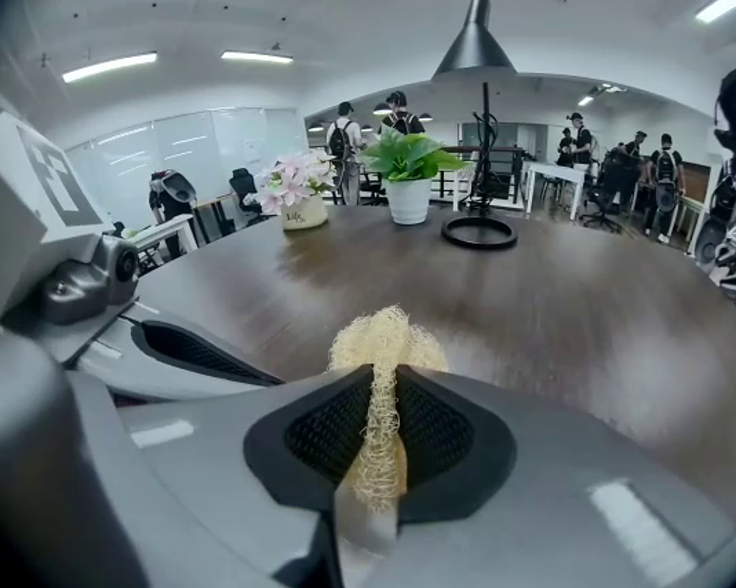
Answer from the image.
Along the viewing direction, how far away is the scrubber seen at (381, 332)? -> 12.1 cm
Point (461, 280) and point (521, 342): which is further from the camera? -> point (461, 280)
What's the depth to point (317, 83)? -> 286.2 cm
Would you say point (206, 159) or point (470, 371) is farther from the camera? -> point (206, 159)
